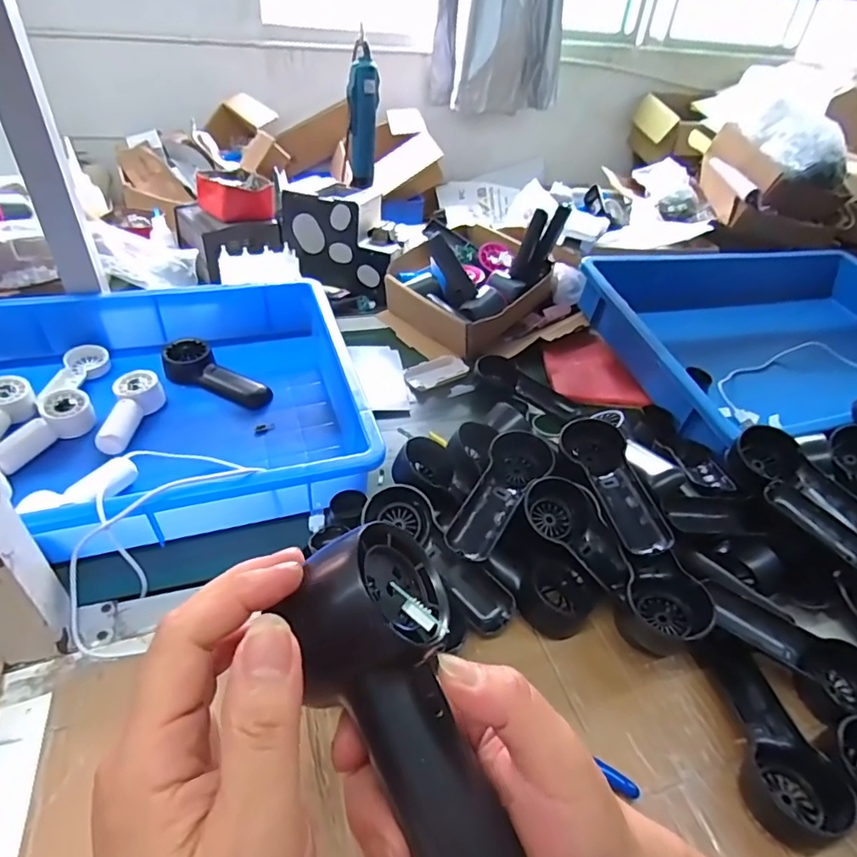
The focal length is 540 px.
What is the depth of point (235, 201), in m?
0.849
